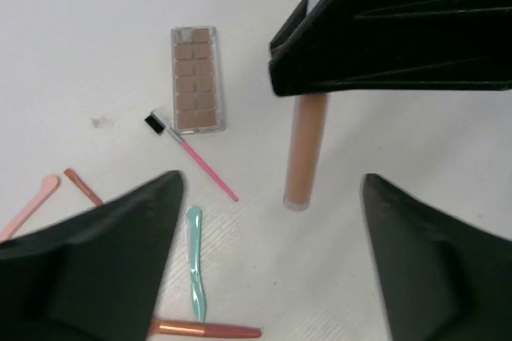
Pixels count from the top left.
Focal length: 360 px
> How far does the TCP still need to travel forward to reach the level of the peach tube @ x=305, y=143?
approximately 0.007 metres
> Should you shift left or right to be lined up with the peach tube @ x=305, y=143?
right
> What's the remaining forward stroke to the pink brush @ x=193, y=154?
approximately 0.143 metres
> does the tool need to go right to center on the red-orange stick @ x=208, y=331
no
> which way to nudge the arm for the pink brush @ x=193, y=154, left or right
left
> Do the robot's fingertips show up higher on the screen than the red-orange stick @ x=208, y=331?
yes
